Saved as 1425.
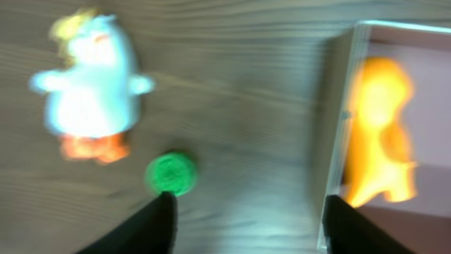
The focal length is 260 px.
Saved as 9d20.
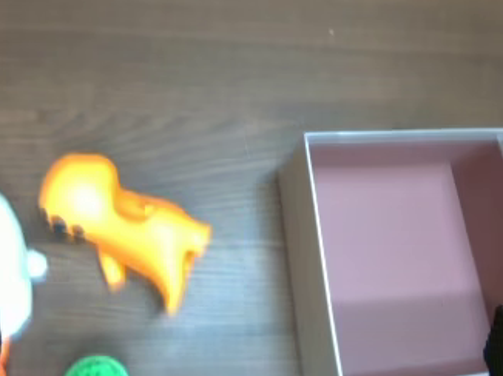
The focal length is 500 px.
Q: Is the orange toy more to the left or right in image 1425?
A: Right
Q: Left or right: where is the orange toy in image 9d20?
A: Left
